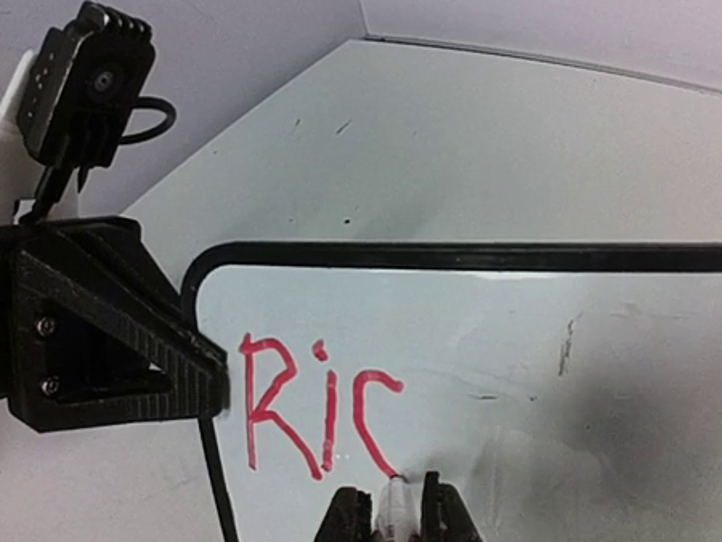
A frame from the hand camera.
> distance camera the spot at [241, 109]
Use millimeters. Leave out the unit.
664
> i need the depth for the spot at [246, 36]
Use millimeters. Leave out the unit.
624
> Quick check: how far is the spot at [421, 371] from the spot at [241, 109] in millimeters? Leave out the unit.
598
